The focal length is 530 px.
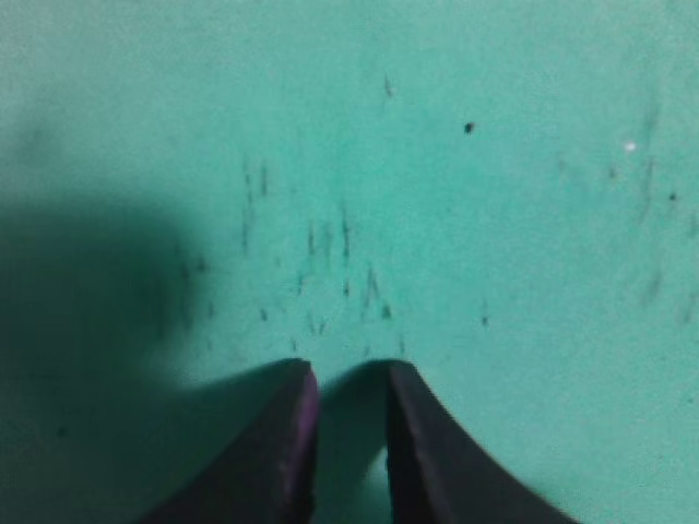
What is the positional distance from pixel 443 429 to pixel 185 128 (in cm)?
7.3

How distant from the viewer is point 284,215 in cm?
11.2

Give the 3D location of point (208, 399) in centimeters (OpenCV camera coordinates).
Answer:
(-3.4, 3.8, 12.9)

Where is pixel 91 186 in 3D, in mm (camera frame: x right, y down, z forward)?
(-53, -12, 110)

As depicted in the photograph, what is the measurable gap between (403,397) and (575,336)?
0.048m

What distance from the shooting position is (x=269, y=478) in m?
0.073

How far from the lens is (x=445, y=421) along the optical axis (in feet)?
0.293

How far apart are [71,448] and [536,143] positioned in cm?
13.2

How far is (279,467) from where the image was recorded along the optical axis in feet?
0.248

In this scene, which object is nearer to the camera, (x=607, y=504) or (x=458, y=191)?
(x=458, y=191)

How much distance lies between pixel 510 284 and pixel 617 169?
0.103ft

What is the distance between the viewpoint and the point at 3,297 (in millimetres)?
120

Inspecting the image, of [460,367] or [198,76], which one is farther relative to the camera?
[460,367]

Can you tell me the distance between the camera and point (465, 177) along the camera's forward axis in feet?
0.358

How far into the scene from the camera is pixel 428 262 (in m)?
0.116

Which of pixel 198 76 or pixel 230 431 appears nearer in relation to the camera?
pixel 198 76

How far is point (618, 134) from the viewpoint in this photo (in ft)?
0.345

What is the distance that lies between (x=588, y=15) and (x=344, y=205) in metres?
0.057

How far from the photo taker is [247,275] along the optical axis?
11.7 centimetres

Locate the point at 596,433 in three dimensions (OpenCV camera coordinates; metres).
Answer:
(0.059, 0.046, 0.130)

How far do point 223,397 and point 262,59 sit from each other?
0.256 feet
